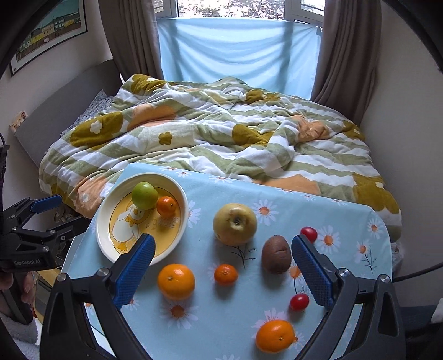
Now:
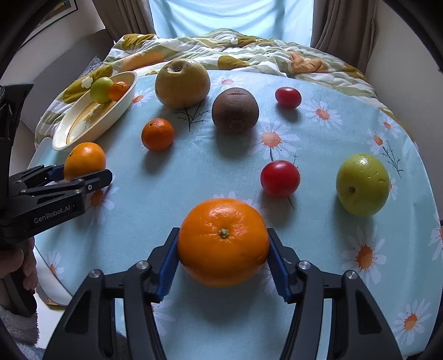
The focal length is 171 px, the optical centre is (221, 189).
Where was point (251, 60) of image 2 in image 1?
[261, 126]
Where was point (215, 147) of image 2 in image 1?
[263, 281]
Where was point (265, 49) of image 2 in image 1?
[273, 111]
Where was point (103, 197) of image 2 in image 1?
[185, 311]
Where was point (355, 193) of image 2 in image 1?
hidden
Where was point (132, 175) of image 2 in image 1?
[208, 299]
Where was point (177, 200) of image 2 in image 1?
[244, 315]
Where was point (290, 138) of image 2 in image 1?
hidden
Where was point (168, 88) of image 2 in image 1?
[231, 239]
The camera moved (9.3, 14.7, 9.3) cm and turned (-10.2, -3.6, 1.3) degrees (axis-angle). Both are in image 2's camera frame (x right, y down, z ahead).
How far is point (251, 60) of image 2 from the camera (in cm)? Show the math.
Same point in image 1: (261, 126)
Lens distortion: too large to triangulate
Estimated depth ~ 61.3 cm
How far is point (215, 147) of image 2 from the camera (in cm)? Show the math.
Same point in image 1: (263, 281)
Lens distortion: too large to triangulate
Estimated depth ~ 17.0 cm
